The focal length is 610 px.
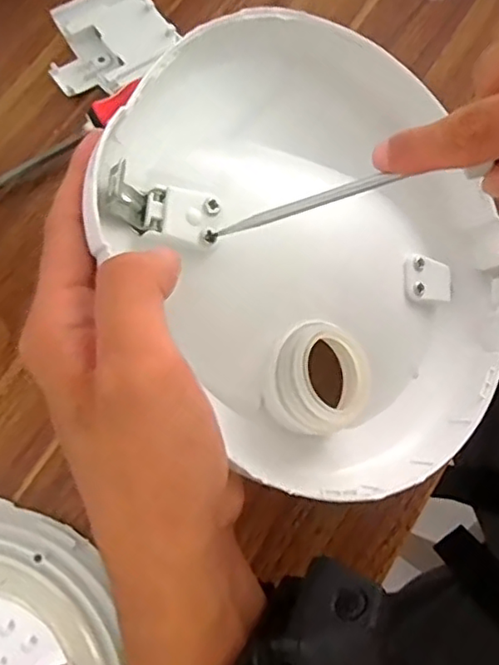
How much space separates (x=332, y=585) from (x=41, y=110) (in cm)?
32.4

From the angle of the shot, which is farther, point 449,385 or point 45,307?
point 449,385

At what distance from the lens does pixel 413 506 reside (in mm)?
303

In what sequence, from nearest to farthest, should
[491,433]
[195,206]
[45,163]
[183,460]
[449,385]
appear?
[183,460] < [195,206] < [449,385] < [45,163] < [491,433]

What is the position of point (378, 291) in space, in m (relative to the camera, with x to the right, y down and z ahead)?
(0.063, -0.020, 0.287)

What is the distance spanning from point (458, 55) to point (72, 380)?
1.015ft

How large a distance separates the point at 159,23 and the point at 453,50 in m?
0.188

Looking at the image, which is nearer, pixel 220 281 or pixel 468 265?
pixel 220 281

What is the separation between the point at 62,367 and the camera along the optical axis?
192mm

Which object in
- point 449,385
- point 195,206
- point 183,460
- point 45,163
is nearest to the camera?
point 183,460

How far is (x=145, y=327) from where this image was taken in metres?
0.181

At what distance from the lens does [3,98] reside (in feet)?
1.280

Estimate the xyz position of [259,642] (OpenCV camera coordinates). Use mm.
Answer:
(5, 106, 219)

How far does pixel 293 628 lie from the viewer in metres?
0.203

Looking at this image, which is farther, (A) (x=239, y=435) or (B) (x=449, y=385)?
(B) (x=449, y=385)

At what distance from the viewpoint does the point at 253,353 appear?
0.255 m

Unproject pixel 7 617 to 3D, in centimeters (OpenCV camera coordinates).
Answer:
(-11.4, 13.5, 31.6)

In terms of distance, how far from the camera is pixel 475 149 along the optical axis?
184 millimetres

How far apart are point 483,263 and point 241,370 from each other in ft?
0.509

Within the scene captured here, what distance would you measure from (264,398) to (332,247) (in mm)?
78

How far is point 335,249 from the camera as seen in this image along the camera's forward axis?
281 mm

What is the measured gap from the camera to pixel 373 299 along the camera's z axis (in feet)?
0.936

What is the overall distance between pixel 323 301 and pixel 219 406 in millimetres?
64
